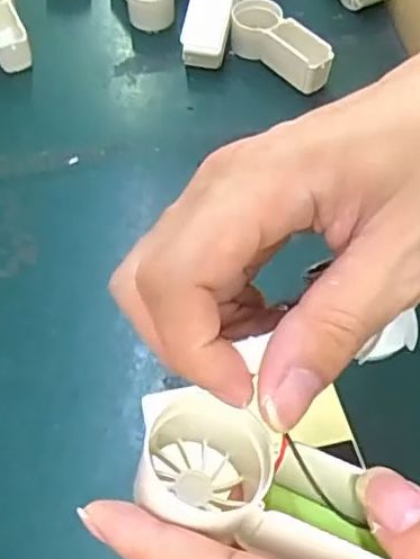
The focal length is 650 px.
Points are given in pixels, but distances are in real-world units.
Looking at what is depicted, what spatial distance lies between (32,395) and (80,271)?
0.085 meters

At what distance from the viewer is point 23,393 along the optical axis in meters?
0.368

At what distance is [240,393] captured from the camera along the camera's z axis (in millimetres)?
186

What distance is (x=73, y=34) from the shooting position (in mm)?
545

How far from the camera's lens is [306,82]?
0.498 m

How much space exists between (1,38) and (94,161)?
0.156 metres

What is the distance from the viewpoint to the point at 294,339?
183 mm

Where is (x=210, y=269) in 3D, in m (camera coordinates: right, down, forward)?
(0.000, -0.003, 0.172)

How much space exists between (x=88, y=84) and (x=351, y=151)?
37.4 cm

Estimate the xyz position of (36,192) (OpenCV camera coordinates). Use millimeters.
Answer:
(-121, -60, 447)

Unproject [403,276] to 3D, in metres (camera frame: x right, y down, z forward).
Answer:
(0.054, -0.001, 0.186)

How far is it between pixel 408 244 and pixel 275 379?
0.174ft

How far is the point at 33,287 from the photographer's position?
402 millimetres

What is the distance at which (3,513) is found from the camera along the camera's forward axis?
0.336 meters

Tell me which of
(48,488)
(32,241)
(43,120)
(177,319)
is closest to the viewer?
(177,319)

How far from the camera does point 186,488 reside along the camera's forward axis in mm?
217

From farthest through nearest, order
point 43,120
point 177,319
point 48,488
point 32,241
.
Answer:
1. point 43,120
2. point 32,241
3. point 48,488
4. point 177,319

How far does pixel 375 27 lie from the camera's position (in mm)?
545

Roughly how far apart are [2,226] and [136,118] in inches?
5.28

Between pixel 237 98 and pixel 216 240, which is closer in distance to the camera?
pixel 216 240

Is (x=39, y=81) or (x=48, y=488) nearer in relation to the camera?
(x=48, y=488)

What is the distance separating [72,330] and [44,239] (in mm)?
72

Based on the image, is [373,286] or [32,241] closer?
[373,286]
